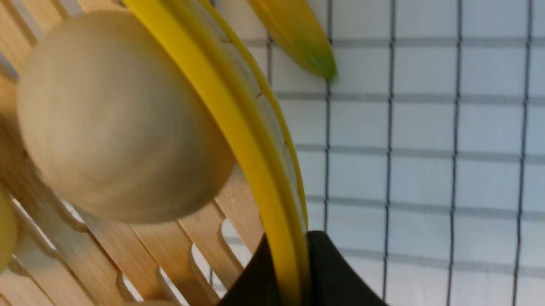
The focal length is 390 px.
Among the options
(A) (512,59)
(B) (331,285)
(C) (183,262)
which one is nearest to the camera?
(B) (331,285)

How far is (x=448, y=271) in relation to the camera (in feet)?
0.960

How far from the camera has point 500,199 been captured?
0.281 meters

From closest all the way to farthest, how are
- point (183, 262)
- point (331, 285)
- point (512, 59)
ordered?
1. point (331, 285)
2. point (183, 262)
3. point (512, 59)

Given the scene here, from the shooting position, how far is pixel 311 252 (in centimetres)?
10.0

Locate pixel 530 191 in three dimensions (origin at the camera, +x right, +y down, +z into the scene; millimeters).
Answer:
(179, 22, 277)

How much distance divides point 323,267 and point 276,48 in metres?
0.239

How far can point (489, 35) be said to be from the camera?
273 mm

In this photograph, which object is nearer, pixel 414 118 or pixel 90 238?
pixel 90 238

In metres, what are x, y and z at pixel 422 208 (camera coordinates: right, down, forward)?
(0.107, 0.037, 0.292)

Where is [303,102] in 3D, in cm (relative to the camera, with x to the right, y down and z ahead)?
(1.8, -4.5, 30.1)

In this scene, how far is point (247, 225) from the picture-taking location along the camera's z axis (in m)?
0.118

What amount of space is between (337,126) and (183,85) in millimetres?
225

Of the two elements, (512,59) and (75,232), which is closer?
(75,232)

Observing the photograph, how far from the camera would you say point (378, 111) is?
29.1 centimetres

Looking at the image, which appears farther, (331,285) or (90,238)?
(90,238)

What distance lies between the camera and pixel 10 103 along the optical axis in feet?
0.376

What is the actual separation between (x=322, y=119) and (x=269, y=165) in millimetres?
230

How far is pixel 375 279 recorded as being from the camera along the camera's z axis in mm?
303

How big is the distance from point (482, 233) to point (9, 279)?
28.7 centimetres

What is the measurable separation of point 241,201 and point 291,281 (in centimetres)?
4.0

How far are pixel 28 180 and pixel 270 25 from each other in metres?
0.201

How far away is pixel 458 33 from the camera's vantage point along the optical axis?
0.277 metres
